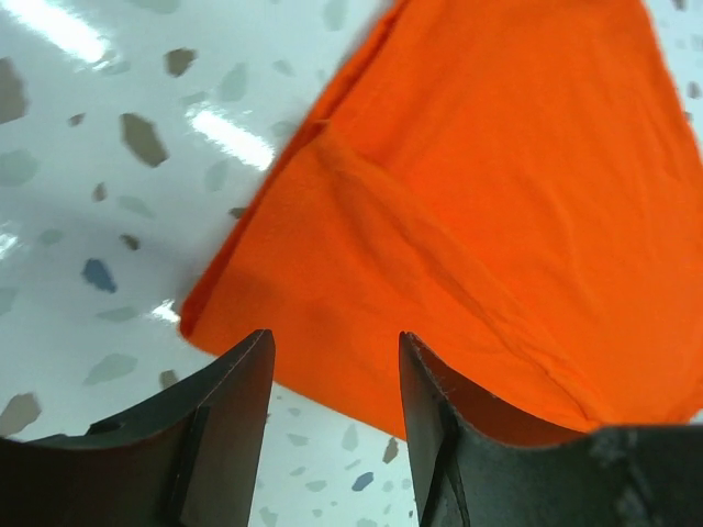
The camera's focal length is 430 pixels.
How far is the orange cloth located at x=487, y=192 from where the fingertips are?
About 15.6 cm.
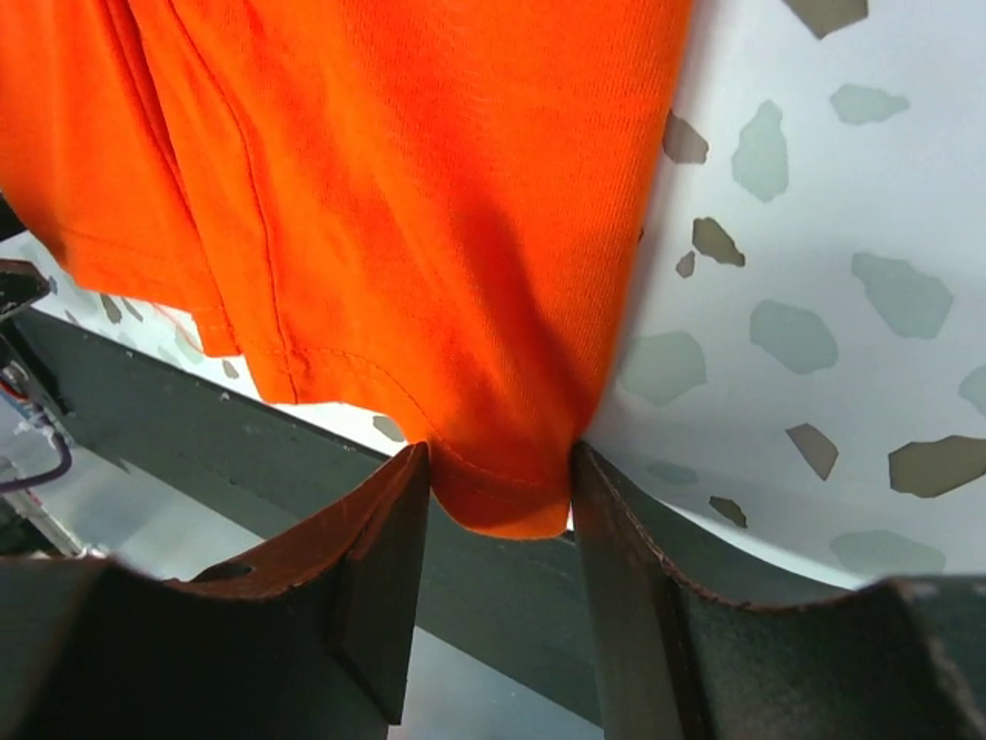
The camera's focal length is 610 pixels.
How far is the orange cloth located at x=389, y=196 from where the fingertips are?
About 6.6 cm.
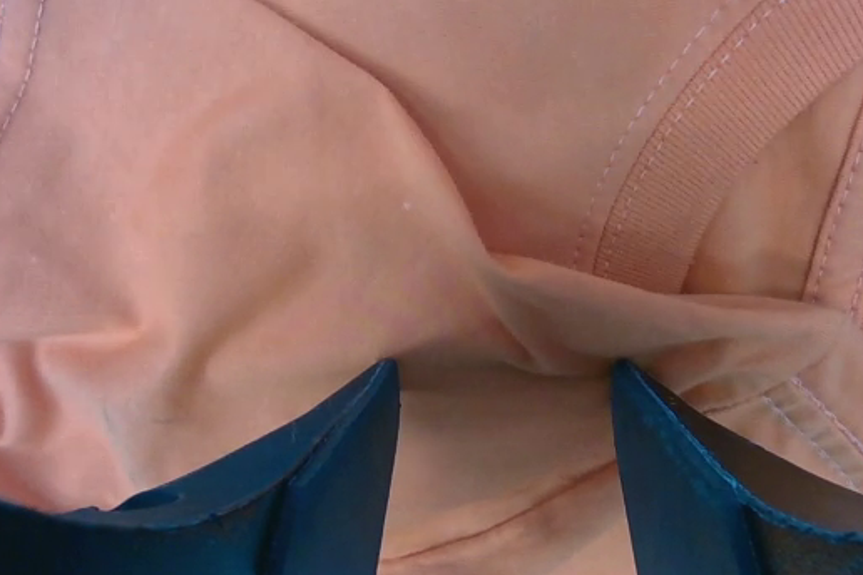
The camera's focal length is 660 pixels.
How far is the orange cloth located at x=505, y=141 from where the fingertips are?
About 5.3 cm.
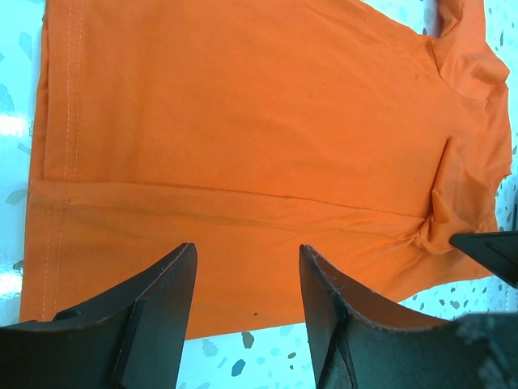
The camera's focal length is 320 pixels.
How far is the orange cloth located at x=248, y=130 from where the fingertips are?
About 14.4 cm.
